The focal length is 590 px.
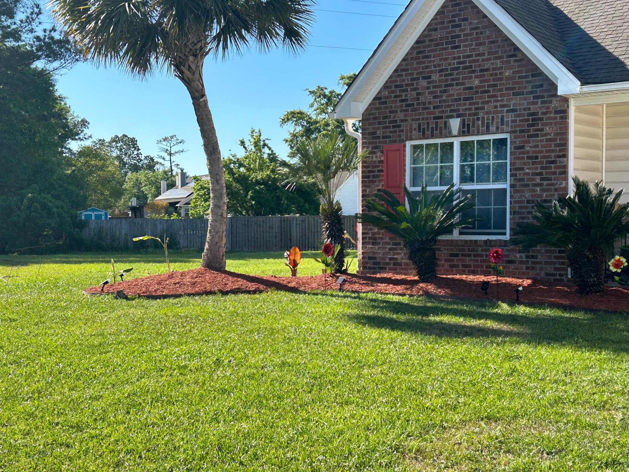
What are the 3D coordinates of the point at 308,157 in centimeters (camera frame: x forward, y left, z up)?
(1115, 11, 148)

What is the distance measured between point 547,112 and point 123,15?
24.7 ft

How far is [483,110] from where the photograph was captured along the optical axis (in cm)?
1060

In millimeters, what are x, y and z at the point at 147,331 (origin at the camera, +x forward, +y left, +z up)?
(7035, 1985, -1136)

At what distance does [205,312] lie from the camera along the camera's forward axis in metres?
8.23

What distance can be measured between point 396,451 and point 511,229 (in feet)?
24.2

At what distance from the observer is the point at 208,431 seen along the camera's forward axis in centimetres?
393

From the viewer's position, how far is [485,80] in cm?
1059

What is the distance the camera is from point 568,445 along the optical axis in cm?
367

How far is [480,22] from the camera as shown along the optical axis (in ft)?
35.0

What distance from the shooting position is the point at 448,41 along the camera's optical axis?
1098cm

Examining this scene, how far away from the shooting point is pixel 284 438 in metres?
3.83

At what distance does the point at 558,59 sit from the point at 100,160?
4968 centimetres

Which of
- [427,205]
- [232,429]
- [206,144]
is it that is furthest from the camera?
[206,144]

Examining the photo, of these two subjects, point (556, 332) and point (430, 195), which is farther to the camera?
point (430, 195)

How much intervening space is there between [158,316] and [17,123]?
81.8 feet

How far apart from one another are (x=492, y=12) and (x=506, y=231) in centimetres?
386

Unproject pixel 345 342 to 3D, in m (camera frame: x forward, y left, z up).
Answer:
(6.39, -0.34, -1.15)

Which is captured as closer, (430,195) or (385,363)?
(385,363)

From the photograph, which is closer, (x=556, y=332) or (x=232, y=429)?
(x=232, y=429)

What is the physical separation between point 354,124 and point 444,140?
20.6 ft

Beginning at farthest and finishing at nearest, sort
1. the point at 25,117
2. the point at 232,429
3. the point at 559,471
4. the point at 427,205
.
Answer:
the point at 25,117
the point at 427,205
the point at 232,429
the point at 559,471

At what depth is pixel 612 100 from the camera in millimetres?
9781
